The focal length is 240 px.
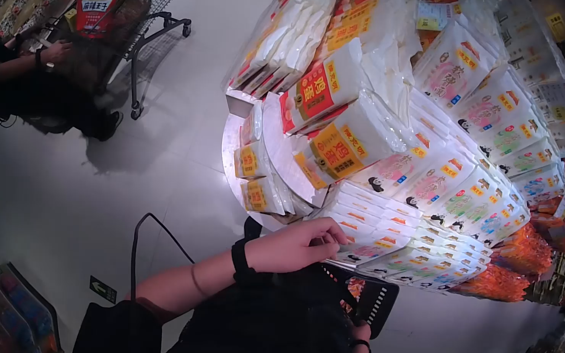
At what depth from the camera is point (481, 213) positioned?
585 millimetres

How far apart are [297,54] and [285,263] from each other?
0.469m

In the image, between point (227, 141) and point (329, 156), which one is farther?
point (227, 141)

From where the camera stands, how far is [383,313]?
3.951ft

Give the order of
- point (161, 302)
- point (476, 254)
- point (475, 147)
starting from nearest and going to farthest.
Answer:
point (161, 302), point (475, 147), point (476, 254)

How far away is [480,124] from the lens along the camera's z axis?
421mm

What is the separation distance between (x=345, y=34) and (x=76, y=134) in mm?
1852

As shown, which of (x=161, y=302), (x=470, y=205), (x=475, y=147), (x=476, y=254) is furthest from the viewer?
(x=476, y=254)

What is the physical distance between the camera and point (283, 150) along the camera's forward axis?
61.9cm

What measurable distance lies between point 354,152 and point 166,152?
1.406 m

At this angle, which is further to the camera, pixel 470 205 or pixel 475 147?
pixel 470 205

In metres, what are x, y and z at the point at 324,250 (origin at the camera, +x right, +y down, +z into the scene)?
(0.065, 0.115, 0.348)

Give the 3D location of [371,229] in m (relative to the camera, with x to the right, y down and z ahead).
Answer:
(0.223, 0.131, 0.548)

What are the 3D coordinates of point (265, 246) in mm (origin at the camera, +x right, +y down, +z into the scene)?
(-25, 103, 336)

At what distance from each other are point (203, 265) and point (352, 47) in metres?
0.471

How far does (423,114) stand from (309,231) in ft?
1.160

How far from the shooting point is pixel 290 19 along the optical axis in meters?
0.542

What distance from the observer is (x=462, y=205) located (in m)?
0.542

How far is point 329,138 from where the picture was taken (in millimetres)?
484

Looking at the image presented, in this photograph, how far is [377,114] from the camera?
1.240ft

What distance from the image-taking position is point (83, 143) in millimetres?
1289

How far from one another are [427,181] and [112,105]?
6.185ft

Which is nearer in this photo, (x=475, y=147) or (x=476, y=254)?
(x=475, y=147)
